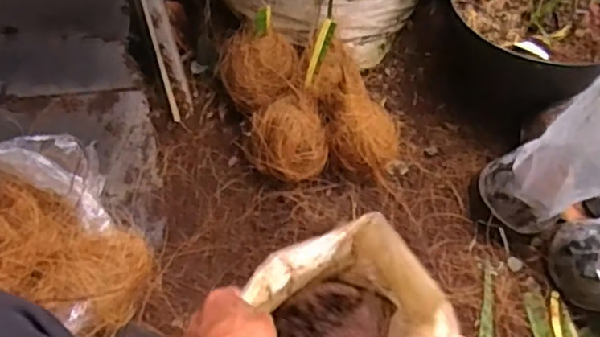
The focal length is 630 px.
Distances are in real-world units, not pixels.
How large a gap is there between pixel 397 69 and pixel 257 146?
0.25m

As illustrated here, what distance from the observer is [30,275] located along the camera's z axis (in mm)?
555

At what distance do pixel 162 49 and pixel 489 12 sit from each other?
0.42 m

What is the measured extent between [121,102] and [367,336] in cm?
41.4

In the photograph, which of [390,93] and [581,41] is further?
[390,93]

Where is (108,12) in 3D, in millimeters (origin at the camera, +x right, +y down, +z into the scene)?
(-218, -178, 707)

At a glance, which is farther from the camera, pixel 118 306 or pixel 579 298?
pixel 579 298

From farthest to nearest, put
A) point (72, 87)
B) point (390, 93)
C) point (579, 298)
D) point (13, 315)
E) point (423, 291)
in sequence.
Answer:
1. point (390, 93)
2. point (72, 87)
3. point (579, 298)
4. point (423, 291)
5. point (13, 315)

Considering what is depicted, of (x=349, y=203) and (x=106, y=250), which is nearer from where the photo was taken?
(x=106, y=250)

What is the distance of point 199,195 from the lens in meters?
0.77

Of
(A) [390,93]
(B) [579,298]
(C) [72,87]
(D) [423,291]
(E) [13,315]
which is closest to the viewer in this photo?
(E) [13,315]

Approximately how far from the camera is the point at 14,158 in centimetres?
56.9

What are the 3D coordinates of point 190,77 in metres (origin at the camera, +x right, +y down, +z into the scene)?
(-0.146, -0.121, 0.832)

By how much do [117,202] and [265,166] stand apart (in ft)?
0.59

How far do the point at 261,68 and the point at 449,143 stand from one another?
25.8cm

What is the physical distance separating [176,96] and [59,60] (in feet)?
0.49

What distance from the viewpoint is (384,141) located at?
73.5 cm

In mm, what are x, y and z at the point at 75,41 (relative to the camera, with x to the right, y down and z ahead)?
(-273, -155, 754)

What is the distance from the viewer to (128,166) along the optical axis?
754 millimetres

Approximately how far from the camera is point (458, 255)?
74.1 cm

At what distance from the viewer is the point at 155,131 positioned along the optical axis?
77.1 cm

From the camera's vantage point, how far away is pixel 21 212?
1.957 feet

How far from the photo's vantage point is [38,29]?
0.74 metres
